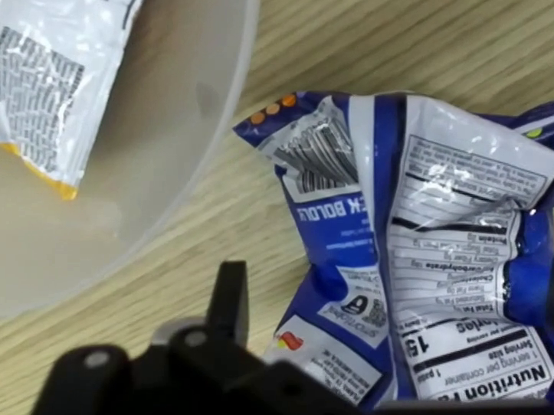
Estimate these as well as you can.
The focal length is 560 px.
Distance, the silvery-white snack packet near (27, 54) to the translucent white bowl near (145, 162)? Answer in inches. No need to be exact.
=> ~2 inches
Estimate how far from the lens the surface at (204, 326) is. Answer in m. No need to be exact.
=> Maybe 0.12 metres.
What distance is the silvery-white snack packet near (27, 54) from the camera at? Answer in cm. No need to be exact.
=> 19 centimetres or so.
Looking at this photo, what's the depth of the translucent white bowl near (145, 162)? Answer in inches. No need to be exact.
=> Its depth is about 9 inches.
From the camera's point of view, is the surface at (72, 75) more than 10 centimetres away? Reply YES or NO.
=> YES
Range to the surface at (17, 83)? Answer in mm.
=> Somewhere near 199 millimetres.
